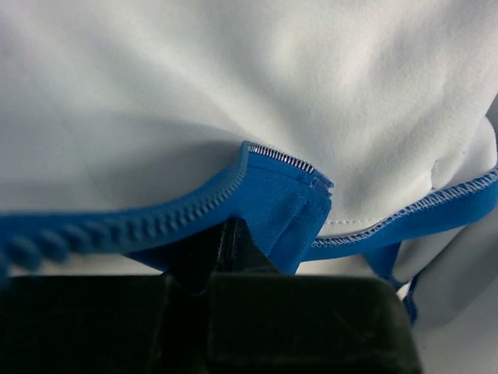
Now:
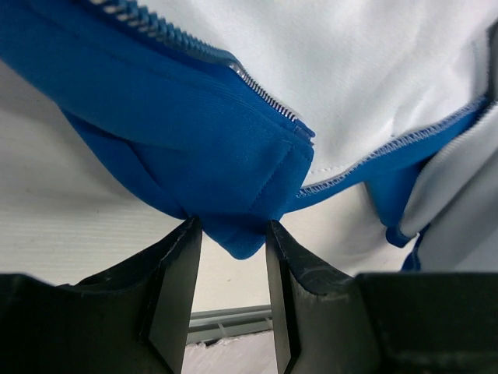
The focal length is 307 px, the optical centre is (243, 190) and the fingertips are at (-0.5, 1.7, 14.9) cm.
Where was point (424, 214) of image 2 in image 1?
[417, 261]
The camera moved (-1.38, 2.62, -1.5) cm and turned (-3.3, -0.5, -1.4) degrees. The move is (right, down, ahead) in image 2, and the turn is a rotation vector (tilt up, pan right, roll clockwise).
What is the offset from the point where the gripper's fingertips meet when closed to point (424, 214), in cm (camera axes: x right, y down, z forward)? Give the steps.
In image 1: (417, 261)
Lens distortion: small
With the camera's turn undone = (417, 261) rotated by (3.3, 0.5, 1.4) degrees = (417, 247)
Disparity in y = 247 - 214 = 33 px
Pixels from centre = 247 - 190 = 57 px
Depth = (focal length · move down - pixels from centre · move ahead) / disparity = (307 · 2.62 - 57 · (-1.5)) / 33 = (804.34 - (-85.5)) / 33 = 889.84 / 33 = 27.0 cm
Right of the camera ≈ 16.2 cm
Down from the camera ≈ 2.2 cm
Offset = (right, down, depth) - fingertips = (16.2, 2.2, 27.0) - (-0.5, 1.7, 14.9) = (16.7, 0.5, 12.1) cm
Between the fingers? no
